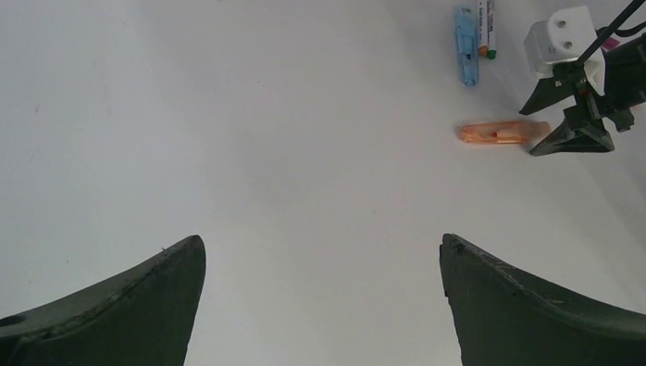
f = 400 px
- pixel x=43, y=240 camera range: 33.2 cm
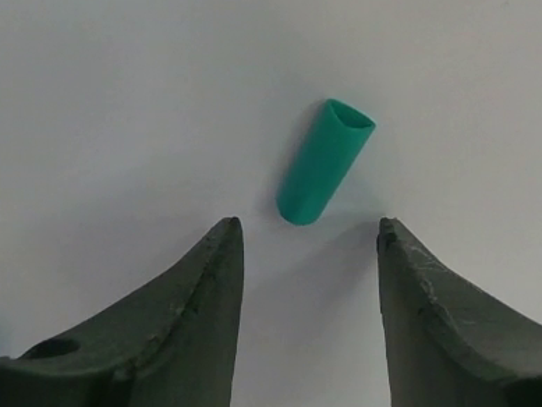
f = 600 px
- pixel x=507, y=11 camera range: 11.9 cm
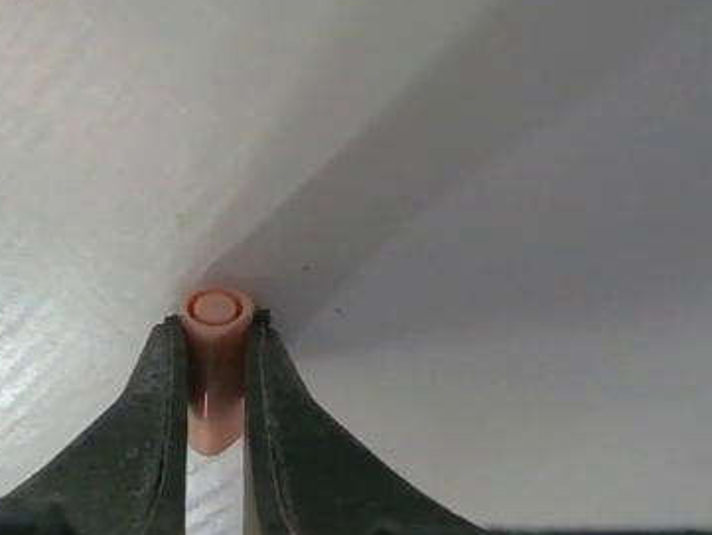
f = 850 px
- pixel x=320, y=338 camera range: 14.9 cm
